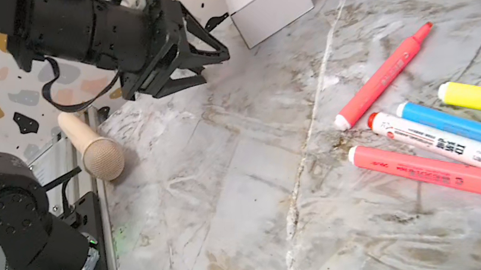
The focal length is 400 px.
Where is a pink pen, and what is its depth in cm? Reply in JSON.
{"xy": [407, 50], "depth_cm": 35.0}
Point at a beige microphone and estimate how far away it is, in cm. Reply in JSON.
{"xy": [101, 154], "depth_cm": 48.1}
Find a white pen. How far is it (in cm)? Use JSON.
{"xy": [462, 150], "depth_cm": 26.8}
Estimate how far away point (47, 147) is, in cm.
66.3
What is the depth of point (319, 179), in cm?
33.6
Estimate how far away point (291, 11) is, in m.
0.483
